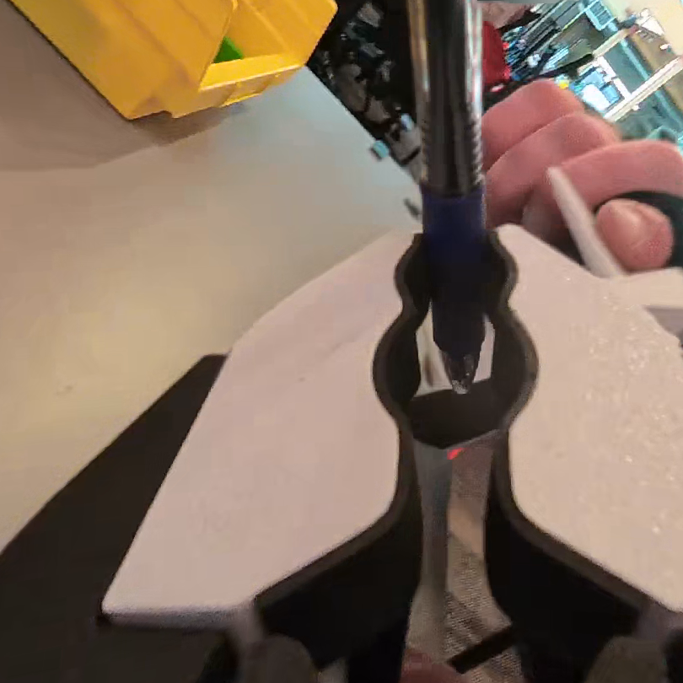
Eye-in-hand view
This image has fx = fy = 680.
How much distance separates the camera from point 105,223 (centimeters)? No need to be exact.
Roughly 35 cm.

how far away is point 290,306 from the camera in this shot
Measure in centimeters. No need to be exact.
I'd say 11 cm.

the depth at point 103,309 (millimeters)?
Close to 317 mm.

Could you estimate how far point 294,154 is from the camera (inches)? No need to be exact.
That's 23 in.

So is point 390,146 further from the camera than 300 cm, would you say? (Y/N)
Y.

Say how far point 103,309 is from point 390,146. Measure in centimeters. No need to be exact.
That's roughly 345 cm.

